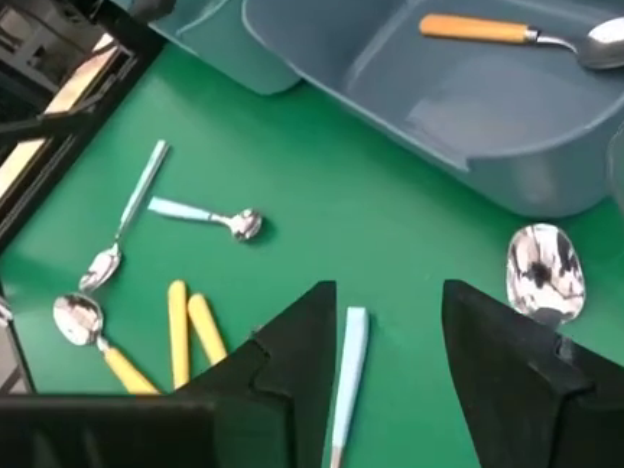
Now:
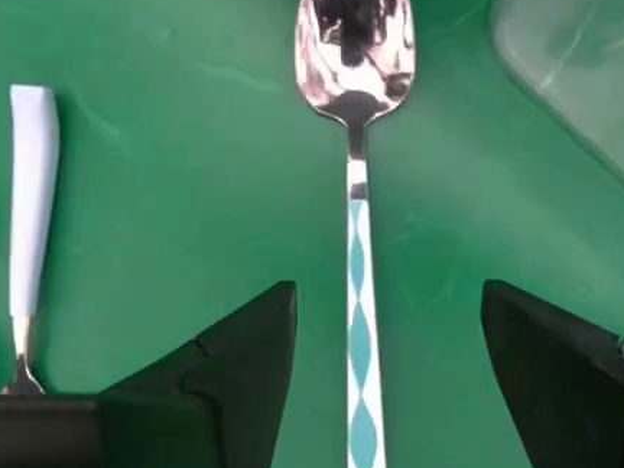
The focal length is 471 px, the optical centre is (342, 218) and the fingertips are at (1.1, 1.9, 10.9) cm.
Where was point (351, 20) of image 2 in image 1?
[538, 266]
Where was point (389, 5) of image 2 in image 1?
[563, 256]
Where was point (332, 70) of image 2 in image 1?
[530, 294]
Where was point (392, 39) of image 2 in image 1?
[566, 275]
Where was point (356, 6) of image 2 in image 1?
[541, 258]
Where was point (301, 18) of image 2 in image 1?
[509, 265]
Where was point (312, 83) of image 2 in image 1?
[519, 302]
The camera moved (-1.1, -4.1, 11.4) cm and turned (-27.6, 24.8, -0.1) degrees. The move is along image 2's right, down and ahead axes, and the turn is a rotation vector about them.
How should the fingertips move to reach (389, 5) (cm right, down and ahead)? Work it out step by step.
In image 1: (563, 256)
Lens distortion: small
With the camera's turn undone = (563, 256) rotated by (27.6, -24.8, 0.1) degrees = (349, 23)
Shift in x = 349 - 389 = -40 px
Pixels from centre = 349 - 342 = 7 px
Depth = (focal length * move right - pixels from centre * move ahead) / shift = (471 * (-1.1) - 7 * 11.4) / (-40) = (-518.1 - 79.8) / (-40) = -597.9 / (-40) = 14.9 cm
Right of the camera = (x - centre x) * depth / focal length = (389 - 342) * 14.9 / 471 = 1.5 cm
Down from the camera = (y - centre y) * depth / focal length = (5 - 218) * 14.9 / 471 = -6.7 cm
Offset = (right, down, depth) - fingertips = (1.5, -6.7, 14.9) - (1.1, 1.9, 10.9) = (0.4, -8.6, 4.0) cm
Is that point where the fingertips would close? no
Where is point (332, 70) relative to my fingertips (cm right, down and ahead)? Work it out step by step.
In image 1: (530, 294)
Lens distortion: small, but there's too little parallax to triangulate reliably
Depth ~ 15.4 cm
Right of the camera = (x - centre x) * depth / focal length = (332 - 342) * 15.4 / 471 = -0.3 cm
Down from the camera = (y - centre y) * depth / focal length = (70 - 218) * 15.4 / 471 = -4.8 cm
Offset = (right, down, depth) - fingertips = (-0.3, -4.8, 15.4) - (1.1, 1.9, 10.9) = (-1.4, -6.7, 4.5) cm
Is that point where the fingertips would close? no
